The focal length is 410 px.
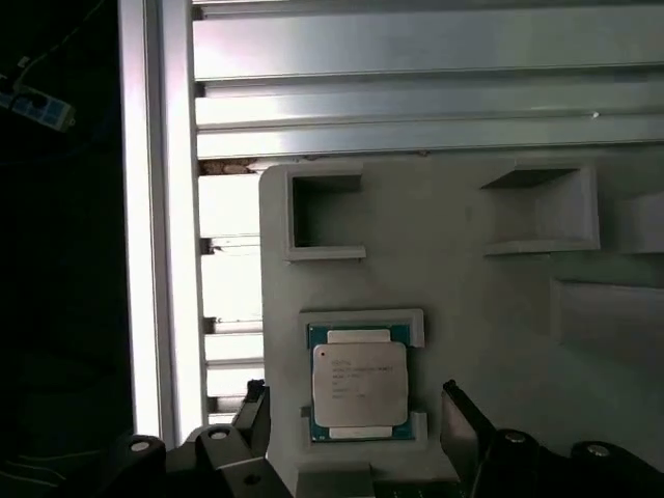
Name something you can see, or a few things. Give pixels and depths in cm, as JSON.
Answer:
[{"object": "cpu", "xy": [359, 384], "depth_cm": 18.5}, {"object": "grey holder", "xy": [468, 310], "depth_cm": 20.0}]

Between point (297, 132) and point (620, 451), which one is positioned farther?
point (297, 132)

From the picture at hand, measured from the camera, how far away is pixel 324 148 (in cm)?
20.8

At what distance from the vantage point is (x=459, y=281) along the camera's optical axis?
200 millimetres

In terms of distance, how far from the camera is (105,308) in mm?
1012

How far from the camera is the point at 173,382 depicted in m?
0.21

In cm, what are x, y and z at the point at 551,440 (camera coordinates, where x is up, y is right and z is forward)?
(-9.0, 10.9, 20.0)

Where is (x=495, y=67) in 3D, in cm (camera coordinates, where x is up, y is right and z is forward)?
(9.7, 8.5, 20.8)

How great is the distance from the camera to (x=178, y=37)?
0.21m

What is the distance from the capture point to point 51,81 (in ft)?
3.32

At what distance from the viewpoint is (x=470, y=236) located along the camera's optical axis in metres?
0.20

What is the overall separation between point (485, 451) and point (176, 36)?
22.6cm

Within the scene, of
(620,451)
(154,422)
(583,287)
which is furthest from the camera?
(154,422)

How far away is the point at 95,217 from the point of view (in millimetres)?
1012

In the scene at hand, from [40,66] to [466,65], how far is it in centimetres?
118.6

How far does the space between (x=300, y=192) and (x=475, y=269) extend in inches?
3.64

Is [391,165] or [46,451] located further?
[46,451]

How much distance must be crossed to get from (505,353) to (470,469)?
101mm
